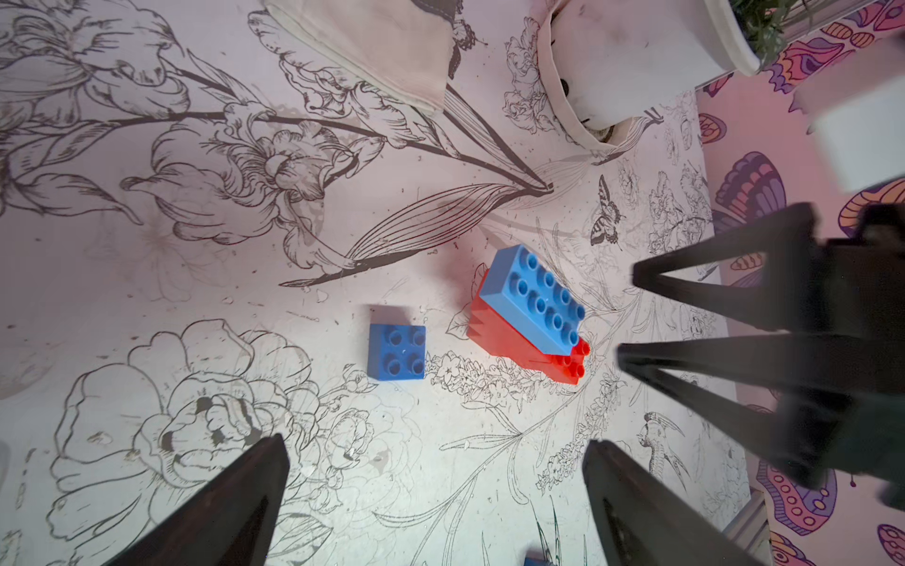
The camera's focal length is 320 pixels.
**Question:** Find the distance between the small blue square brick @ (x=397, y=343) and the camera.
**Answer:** about 19 cm

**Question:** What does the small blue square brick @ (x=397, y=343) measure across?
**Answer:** about 4 cm

